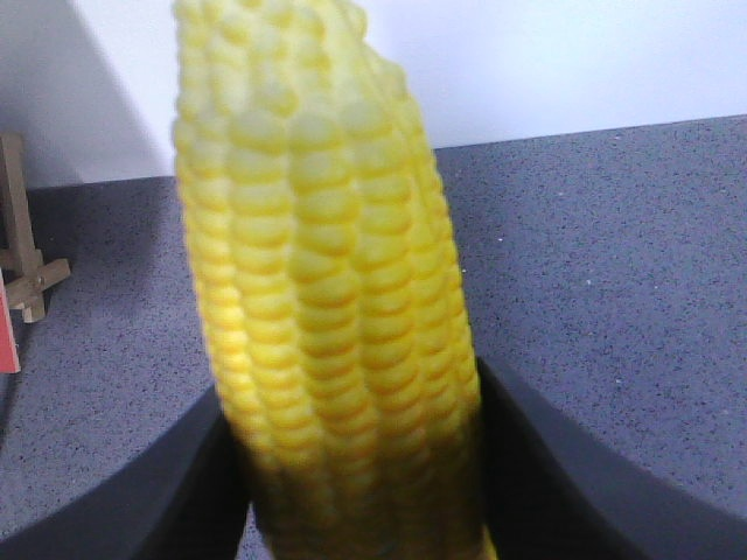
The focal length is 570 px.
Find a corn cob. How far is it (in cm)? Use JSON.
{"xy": [320, 242], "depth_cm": 8.0}
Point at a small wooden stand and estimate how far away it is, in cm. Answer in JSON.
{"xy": [35, 277], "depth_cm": 51.5}
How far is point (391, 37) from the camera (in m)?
0.446
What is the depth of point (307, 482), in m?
0.092
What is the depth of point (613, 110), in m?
0.505
